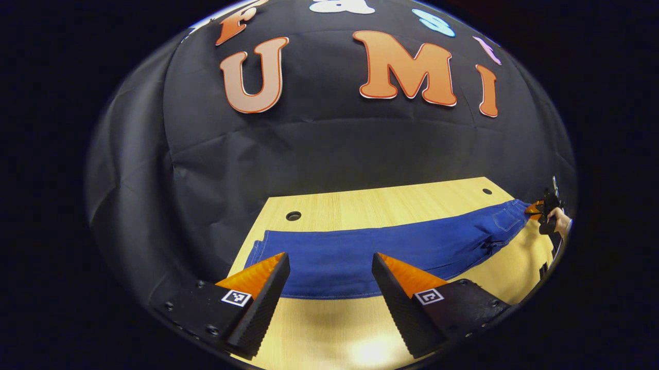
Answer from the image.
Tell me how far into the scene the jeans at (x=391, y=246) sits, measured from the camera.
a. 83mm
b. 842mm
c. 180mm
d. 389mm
d
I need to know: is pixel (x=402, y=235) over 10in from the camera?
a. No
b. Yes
b
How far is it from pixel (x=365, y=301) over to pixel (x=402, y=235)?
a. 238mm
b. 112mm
a
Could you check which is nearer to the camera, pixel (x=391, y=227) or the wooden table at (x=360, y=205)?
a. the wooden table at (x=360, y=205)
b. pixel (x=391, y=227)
b
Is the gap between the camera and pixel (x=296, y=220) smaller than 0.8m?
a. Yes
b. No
a
